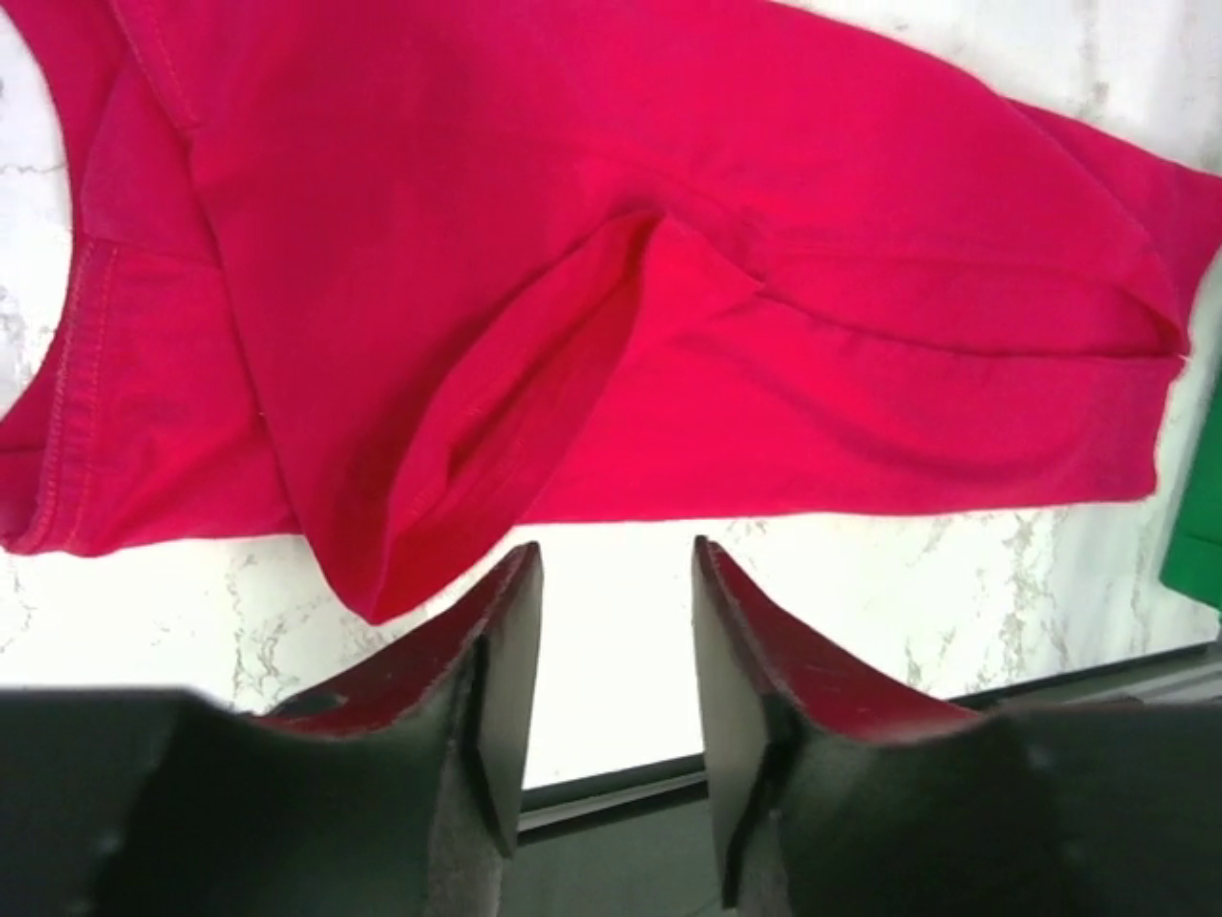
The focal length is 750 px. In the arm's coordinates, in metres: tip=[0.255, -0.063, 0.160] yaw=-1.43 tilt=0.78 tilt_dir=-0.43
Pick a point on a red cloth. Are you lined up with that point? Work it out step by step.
Red cloth: at (440, 272)
Going straight down, the gripper lands at: (436, 431)
Error right in the picture ≈ 0.008 m
Error up in the picture ≈ 0.054 m
Picture right, in the arm's axes = (cos(yaw), sin(yaw)) = (cos(-1.43), sin(-1.43)) = (0.140, -0.990)
Picture up, in the arm's axes = (-sin(yaw), cos(yaw)) = (0.990, 0.140)
Move = error right · picture right + error up · picture up = 0.008 · (0.140, -0.990) + 0.054 · (0.990, 0.140) = (0.055, 0.000) m
Target = tip + move = (0.255, -0.063) + (0.055, 0.000) = (0.310, -0.063) m
Distance to move = √(0.055² + 0.000²) = 0.055 m
Lined up (within 0.02 m)? 0.055 ≥ 0.02, so no
